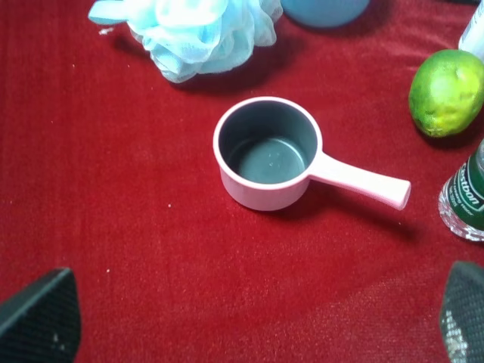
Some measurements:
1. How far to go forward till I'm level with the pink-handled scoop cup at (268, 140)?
It's 30.8cm.
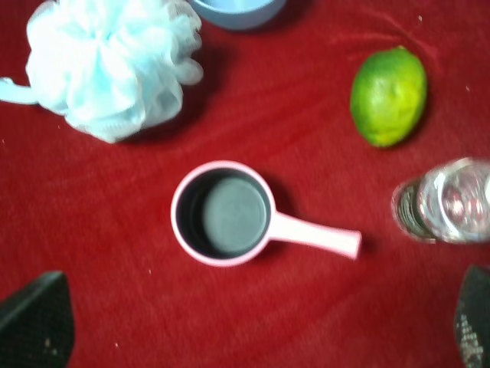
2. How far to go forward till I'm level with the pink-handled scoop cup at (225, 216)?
It's 28.9cm.
